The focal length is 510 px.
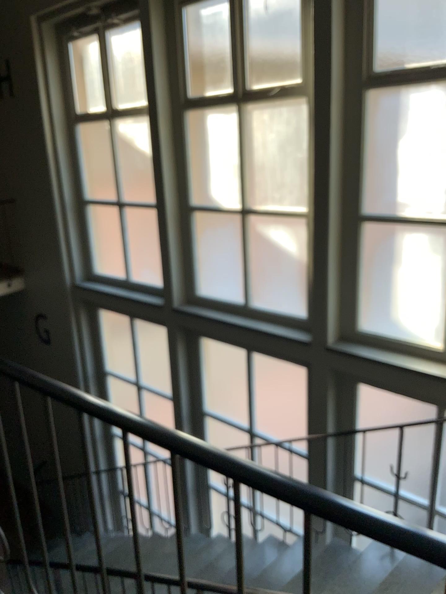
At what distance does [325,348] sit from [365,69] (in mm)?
1883

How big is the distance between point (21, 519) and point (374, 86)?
299 centimetres

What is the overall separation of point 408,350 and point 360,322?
44cm

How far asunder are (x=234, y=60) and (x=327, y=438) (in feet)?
9.68

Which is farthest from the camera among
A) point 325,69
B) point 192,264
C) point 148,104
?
point 192,264

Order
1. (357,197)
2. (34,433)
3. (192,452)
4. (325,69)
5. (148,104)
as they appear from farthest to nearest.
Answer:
(148,104), (357,197), (325,69), (34,433), (192,452)

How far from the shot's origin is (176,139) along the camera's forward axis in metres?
4.40

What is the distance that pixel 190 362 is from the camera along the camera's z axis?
16.2 feet

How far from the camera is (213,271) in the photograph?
4.64 m

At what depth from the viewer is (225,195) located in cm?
436

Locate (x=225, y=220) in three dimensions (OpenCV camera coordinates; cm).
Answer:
(1, -67, 452)

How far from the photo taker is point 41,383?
125 cm

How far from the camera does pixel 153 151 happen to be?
14.5ft

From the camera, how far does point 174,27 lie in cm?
419

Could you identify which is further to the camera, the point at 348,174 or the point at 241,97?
the point at 241,97

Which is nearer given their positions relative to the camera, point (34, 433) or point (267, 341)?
point (34, 433)

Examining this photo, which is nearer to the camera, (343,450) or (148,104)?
(343,450)

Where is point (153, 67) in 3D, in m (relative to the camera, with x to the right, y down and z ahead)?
(-0.59, -1.92, 4.25)

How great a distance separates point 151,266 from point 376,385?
8.01ft

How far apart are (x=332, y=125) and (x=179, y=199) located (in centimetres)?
165

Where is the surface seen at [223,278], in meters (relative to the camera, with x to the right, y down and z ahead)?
(-0.01, -0.15, 4.56)

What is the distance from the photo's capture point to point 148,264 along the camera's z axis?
4.93 m

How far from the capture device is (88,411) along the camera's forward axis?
111cm
